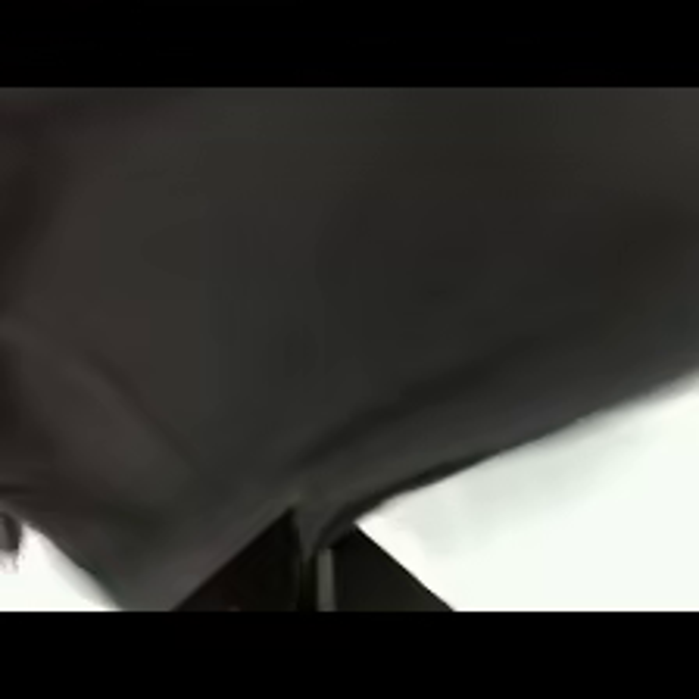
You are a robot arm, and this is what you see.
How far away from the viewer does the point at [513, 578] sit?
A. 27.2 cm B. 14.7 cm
A. 27.2 cm
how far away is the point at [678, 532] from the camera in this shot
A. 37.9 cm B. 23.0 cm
B. 23.0 cm
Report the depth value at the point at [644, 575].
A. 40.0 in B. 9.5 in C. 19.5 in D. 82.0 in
B. 9.5 in
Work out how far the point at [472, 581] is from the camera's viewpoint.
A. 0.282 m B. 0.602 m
A. 0.282 m
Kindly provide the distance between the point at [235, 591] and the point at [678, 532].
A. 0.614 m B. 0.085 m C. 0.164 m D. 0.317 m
C. 0.164 m
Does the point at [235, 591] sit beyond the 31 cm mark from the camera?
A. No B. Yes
A. No
